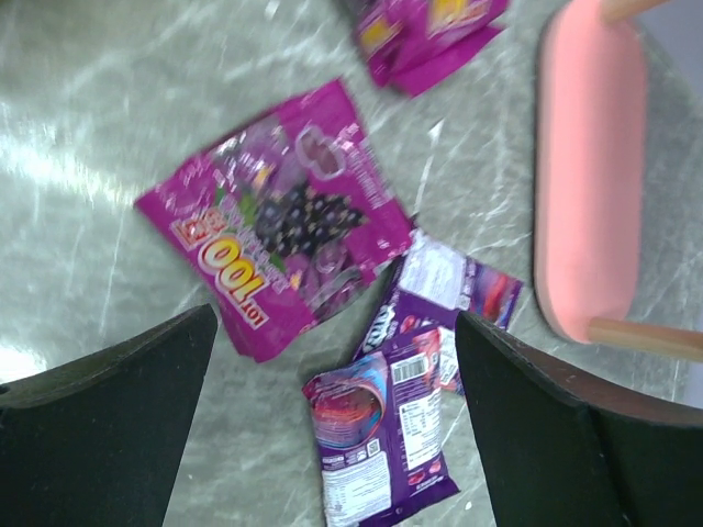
Please tell me the depth of pixel 423,485 as seen from the camera. [mm] Number only.
=> 388
Please tell me the depth of pixel 401,440 as seen from the camera. [mm] Number only.
=> 364
Please tell me the depth of pixel 32,83 as seen from the camera. [mm] Number only.
=> 256
Please tell me the depth of pixel 696,165 as seen from the camera. [mm] Number only.
=> 660
